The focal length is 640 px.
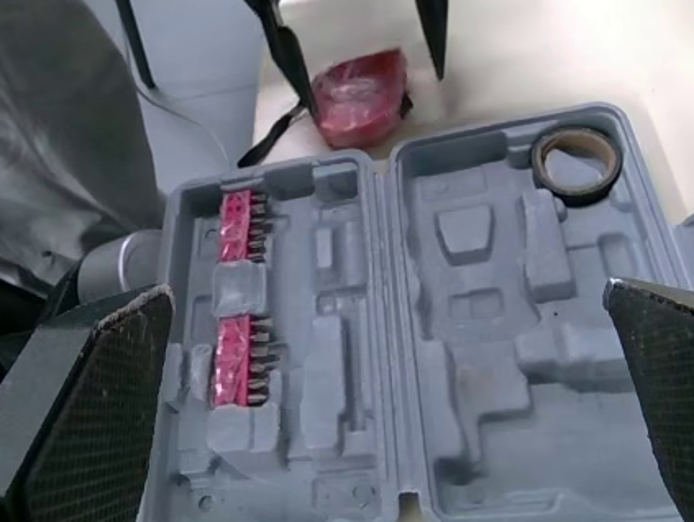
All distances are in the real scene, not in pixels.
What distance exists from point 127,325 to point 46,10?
2.725 feet

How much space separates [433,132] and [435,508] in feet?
0.679

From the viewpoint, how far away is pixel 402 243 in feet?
1.038

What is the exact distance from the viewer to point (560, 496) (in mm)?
252

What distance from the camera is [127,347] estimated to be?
8.2 centimetres

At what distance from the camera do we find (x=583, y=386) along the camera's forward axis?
27.5 cm

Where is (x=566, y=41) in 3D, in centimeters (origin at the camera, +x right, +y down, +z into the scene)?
(12.9, -12.9, 37.5)

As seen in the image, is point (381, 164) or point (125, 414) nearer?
point (125, 414)

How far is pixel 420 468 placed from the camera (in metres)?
0.259

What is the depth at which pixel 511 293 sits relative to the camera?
0.992ft

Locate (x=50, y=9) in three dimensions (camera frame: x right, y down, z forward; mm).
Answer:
(-368, -312, 776)

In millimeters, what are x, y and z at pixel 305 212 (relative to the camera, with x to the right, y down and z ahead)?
(-23, -27, 356)

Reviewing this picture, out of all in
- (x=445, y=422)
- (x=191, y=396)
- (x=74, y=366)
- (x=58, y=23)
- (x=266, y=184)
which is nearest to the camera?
(x=74, y=366)

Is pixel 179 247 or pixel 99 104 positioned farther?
pixel 99 104

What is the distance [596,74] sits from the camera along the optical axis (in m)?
0.359

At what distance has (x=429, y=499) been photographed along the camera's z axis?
252 mm

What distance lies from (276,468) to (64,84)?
0.694 metres

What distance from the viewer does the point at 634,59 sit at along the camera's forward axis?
0.357 m

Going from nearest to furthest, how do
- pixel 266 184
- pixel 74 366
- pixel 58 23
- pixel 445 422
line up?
pixel 74 366
pixel 445 422
pixel 266 184
pixel 58 23

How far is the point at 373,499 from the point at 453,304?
0.318 feet

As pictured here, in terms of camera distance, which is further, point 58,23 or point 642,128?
point 58,23

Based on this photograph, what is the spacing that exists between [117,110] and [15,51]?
182mm

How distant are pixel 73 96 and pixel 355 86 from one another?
1.913 feet
